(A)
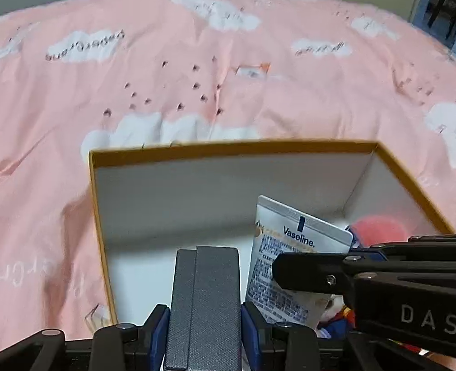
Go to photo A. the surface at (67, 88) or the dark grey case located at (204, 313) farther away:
surface at (67, 88)
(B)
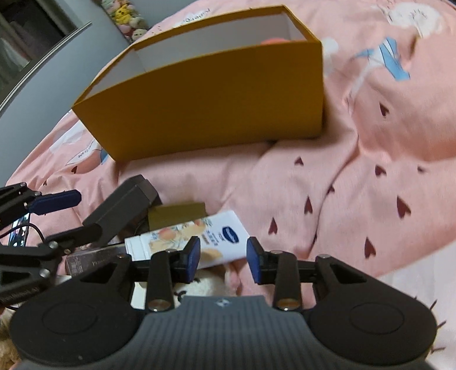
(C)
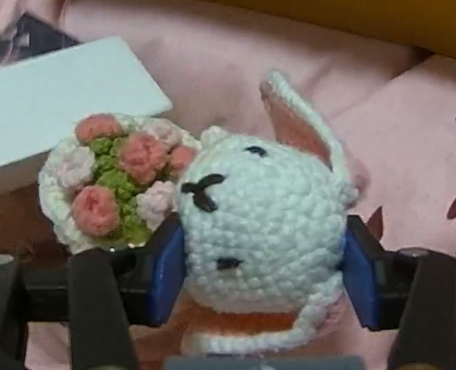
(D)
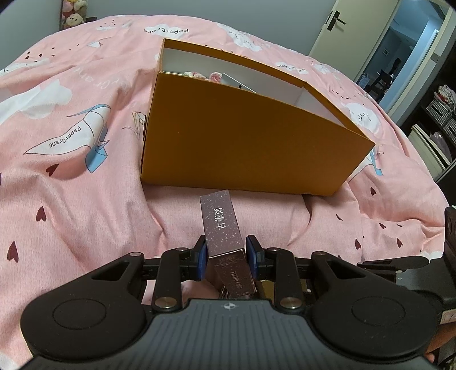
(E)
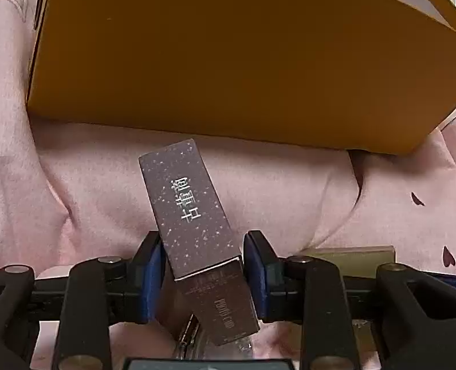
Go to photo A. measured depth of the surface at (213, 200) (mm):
318
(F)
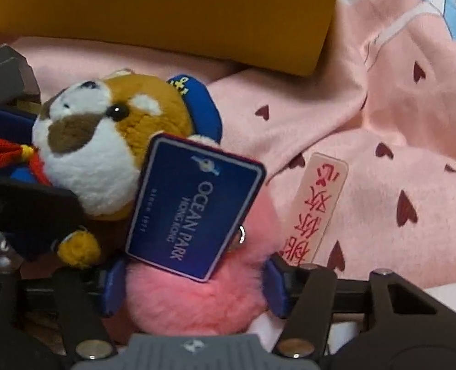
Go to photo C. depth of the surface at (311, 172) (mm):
133
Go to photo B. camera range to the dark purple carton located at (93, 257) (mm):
169
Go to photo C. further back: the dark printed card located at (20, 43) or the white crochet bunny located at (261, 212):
dark printed card
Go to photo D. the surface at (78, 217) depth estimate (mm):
139
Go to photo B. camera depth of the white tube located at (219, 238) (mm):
167
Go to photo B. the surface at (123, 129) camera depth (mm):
249
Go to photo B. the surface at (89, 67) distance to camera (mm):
1417
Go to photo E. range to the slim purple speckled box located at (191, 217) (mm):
141
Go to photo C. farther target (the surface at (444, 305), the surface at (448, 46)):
surface at (448, 46)
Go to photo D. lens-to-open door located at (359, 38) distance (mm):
1615
